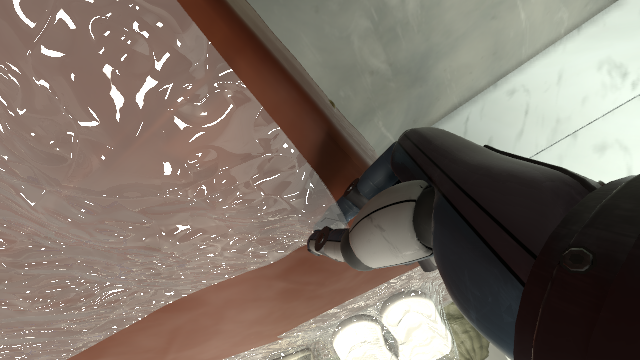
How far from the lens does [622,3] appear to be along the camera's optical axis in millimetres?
872

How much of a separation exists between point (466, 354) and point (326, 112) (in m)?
1.737

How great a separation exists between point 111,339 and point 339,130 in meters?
0.284

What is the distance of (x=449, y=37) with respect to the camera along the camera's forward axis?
0.805m

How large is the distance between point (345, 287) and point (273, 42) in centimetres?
28.4

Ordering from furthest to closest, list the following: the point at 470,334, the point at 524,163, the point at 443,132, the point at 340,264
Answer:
the point at 470,334
the point at 340,264
the point at 443,132
the point at 524,163

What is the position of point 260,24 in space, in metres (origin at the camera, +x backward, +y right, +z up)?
(-0.121, -0.028, 0.073)

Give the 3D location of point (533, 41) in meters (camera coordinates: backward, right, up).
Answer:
(-0.909, 0.753, 0.489)

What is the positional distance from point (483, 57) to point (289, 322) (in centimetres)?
102.7

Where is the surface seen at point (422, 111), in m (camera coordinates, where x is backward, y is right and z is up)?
(-0.996, 0.396, 0.265)

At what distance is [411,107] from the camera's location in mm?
965

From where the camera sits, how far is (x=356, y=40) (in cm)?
73.0

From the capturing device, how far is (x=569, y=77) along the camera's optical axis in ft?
2.816

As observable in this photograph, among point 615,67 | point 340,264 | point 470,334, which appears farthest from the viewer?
point 470,334

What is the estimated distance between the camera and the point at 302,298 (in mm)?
303

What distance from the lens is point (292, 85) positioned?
4.50 inches

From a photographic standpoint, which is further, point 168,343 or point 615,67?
point 615,67

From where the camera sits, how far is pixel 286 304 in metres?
0.302

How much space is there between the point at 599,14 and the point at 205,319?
4.765ft

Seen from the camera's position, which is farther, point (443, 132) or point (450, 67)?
point (450, 67)

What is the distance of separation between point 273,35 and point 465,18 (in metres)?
0.888

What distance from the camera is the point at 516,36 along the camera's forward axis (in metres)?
0.873

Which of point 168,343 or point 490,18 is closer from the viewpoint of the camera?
point 168,343
